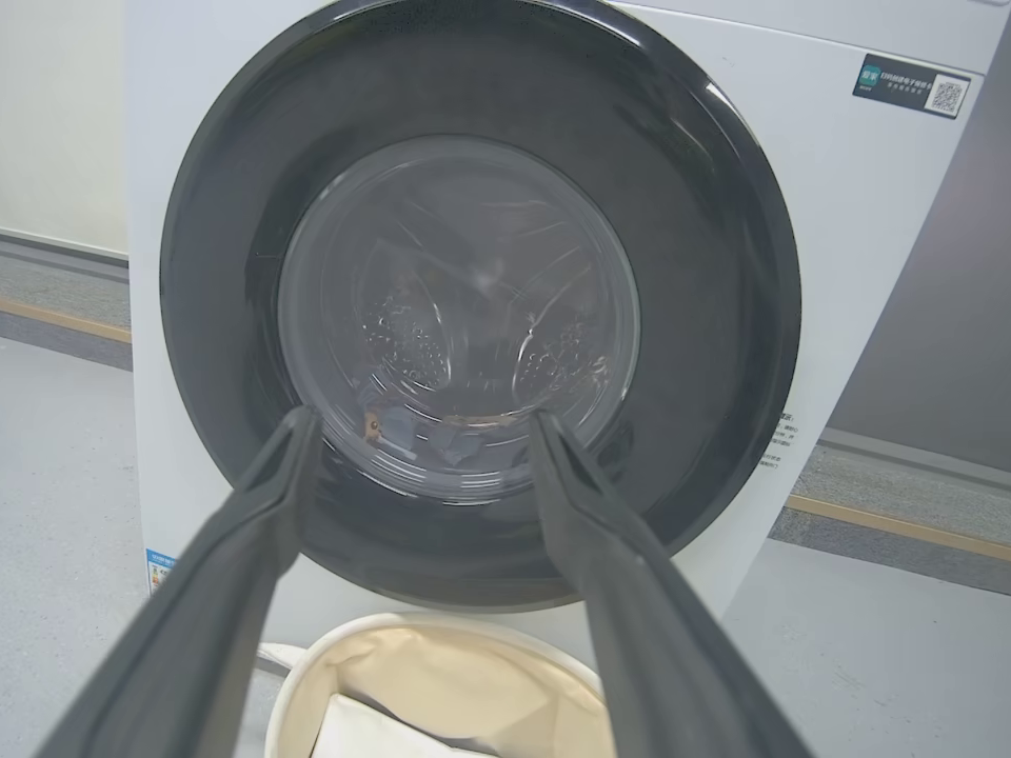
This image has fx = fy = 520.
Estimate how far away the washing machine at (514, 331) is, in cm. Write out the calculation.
Physical size ≈ 61.7 cm
Edges: (133, 331), (870, 331)
Apparent size = 870 - 133 = 737 px
Depth = focal length * physical size / apparent size = 520 * 61.7 / 737 = 43.5 cm
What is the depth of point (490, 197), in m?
0.398
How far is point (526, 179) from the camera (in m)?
0.380
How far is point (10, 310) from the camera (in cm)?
125.8
